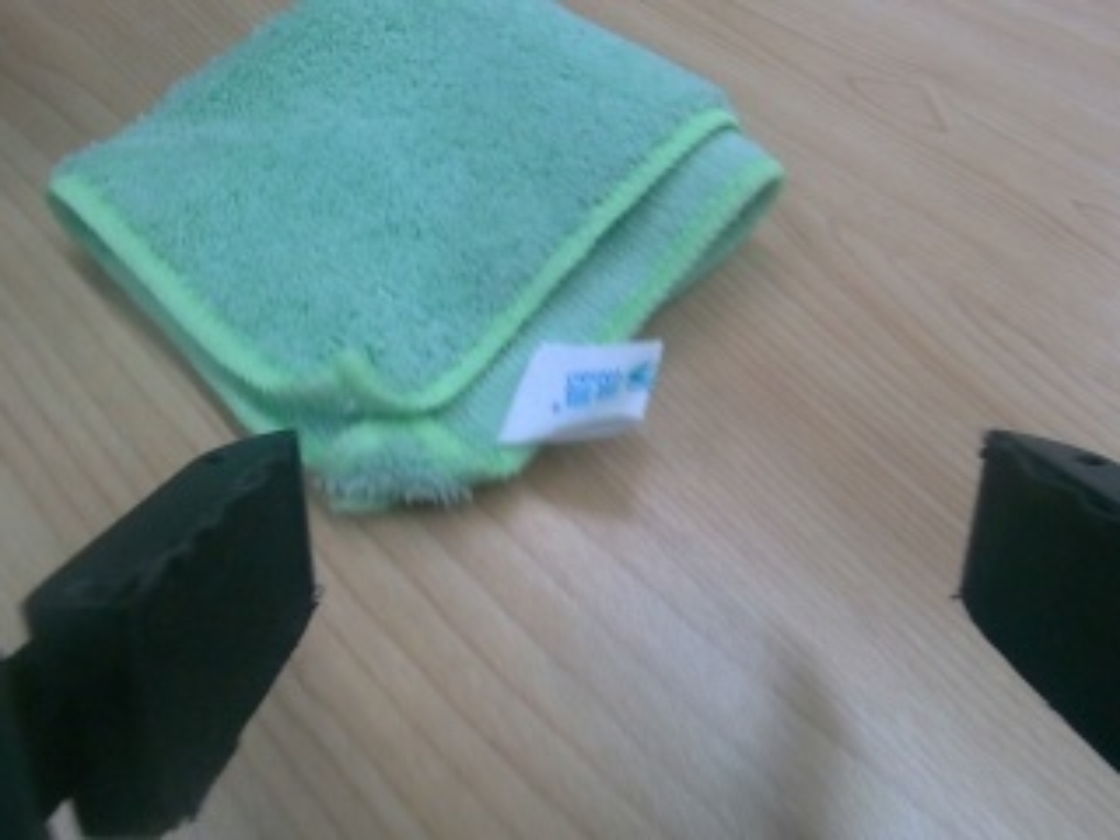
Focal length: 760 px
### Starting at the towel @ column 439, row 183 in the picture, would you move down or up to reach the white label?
Down.

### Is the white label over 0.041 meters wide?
No.

